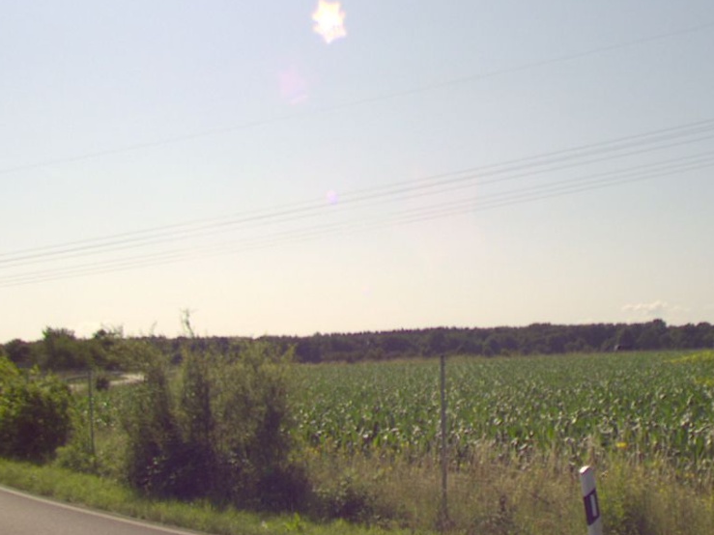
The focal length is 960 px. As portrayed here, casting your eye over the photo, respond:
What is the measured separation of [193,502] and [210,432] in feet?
3.33

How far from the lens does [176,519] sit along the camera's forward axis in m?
11.6

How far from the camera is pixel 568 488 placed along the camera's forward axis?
11.1 m

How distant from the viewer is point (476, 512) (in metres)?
10.8

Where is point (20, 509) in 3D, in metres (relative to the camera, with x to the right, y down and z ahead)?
(-4.72, 3.31, 13.43)

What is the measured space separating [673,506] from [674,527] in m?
0.22

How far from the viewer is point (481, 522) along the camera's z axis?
9951mm

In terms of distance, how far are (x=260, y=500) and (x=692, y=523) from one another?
5.78 m

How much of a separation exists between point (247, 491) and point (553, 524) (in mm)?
4956

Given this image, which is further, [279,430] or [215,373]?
[215,373]

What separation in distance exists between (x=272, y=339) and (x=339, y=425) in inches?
200

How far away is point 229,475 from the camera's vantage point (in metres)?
13.4

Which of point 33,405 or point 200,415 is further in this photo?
point 33,405

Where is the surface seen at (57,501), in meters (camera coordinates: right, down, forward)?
(-4.56, 3.47, 14.55)

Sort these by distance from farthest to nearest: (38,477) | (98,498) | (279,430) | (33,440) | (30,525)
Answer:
(33,440) > (38,477) > (98,498) > (279,430) > (30,525)

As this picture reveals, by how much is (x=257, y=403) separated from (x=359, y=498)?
267 centimetres

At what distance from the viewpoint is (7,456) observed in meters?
20.9

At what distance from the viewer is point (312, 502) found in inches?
472

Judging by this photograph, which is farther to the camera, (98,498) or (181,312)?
(181,312)

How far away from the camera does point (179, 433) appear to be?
14.2 meters

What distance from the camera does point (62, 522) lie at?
39.3ft

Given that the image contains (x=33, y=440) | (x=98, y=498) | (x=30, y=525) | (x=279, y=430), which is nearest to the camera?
(x=30, y=525)

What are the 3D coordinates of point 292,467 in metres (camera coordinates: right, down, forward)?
(-0.84, 2.53, 12.32)
